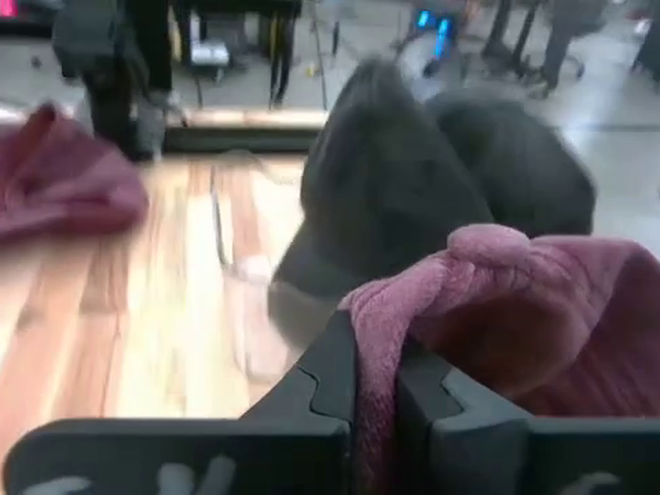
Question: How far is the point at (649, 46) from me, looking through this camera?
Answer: Roughly 402.4 centimetres from the viewpoint.

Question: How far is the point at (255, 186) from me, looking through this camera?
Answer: Roughly 55.8 centimetres from the viewpoint.

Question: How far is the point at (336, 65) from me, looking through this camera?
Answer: Roughly 344.0 centimetres from the viewpoint.

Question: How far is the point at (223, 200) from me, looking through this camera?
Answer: Roughly 52.3 centimetres from the viewpoint.

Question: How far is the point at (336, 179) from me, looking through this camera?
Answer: Roughly 28.5 centimetres from the viewpoint.

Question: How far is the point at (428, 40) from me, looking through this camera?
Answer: Roughly 334.1 centimetres from the viewpoint.

